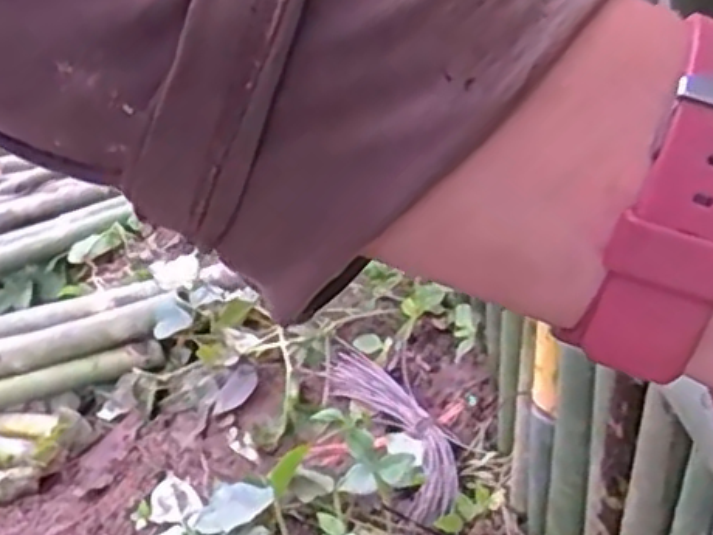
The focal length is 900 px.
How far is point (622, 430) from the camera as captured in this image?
0.632 meters

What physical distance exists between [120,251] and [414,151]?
1704 millimetres

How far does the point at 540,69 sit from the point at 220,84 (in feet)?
0.189

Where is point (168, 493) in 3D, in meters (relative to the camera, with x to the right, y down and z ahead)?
(-0.249, 0.300, 1.185)

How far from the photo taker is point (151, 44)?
168 millimetres

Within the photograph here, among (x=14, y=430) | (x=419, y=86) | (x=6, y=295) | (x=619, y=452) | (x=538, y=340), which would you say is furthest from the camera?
(x=6, y=295)

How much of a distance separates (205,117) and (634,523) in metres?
0.534

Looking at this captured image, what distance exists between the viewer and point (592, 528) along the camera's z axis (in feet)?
2.390

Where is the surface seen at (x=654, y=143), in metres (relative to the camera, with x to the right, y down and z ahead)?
(0.054, -0.022, 0.162)

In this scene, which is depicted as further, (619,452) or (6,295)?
(6,295)

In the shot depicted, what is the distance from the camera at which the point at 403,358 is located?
1.244 meters

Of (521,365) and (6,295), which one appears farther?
(6,295)

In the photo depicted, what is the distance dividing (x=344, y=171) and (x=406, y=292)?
3.864 ft

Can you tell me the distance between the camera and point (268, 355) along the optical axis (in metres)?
1.289

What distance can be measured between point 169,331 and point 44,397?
0.249 meters

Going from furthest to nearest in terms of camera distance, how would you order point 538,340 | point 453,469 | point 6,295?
point 6,295 > point 453,469 > point 538,340

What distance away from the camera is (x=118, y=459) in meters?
1.291

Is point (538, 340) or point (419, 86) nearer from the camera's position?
point (419, 86)

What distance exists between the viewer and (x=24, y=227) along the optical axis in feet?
6.351

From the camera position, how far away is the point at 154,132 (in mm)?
170

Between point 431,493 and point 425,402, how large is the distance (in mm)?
179

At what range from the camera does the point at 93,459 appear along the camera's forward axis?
1.308m

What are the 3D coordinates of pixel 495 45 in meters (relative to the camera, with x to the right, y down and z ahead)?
(0.025, -0.040, 0.164)
